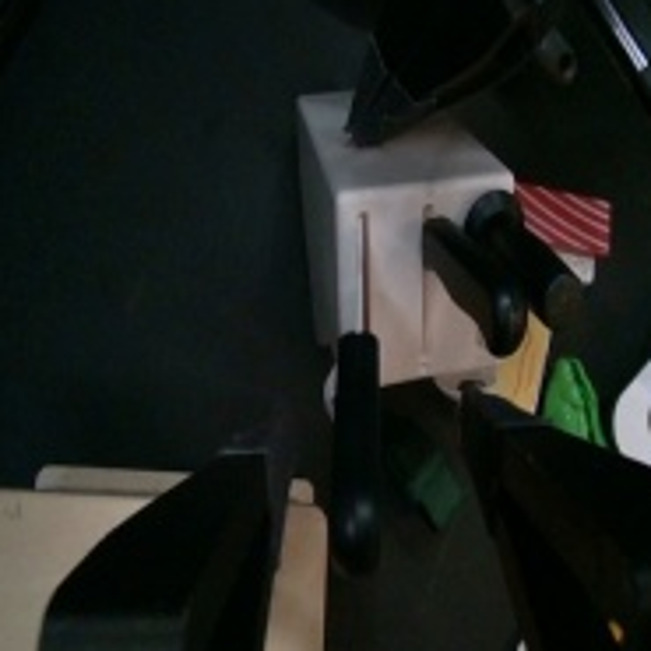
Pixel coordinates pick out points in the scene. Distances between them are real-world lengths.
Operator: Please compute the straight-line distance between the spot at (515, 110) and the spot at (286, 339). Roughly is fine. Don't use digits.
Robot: Seventeen centimetres
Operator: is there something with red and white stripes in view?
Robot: yes, there's a red and white striped item.
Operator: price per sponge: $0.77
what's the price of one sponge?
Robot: $0.77 per sponge
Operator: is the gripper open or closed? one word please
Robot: open
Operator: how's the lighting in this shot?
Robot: dim and dark
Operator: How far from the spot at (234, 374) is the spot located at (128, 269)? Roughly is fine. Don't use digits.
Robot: Seven centimetres
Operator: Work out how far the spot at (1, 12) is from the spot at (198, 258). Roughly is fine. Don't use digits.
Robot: Fourteen centimetres
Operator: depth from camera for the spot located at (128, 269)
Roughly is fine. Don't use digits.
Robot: Thirty-one centimetres
